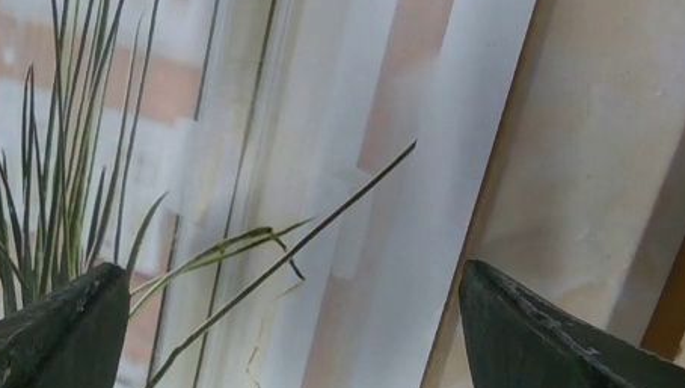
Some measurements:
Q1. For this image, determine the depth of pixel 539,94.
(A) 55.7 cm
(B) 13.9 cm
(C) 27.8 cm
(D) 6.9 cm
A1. (B) 13.9 cm

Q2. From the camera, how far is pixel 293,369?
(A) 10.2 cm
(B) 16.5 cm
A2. (B) 16.5 cm

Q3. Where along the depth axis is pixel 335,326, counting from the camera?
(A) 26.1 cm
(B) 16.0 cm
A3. (B) 16.0 cm

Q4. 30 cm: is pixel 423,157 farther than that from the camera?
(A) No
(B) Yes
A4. (A) No

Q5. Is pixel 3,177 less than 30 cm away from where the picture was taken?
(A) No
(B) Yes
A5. (B) Yes

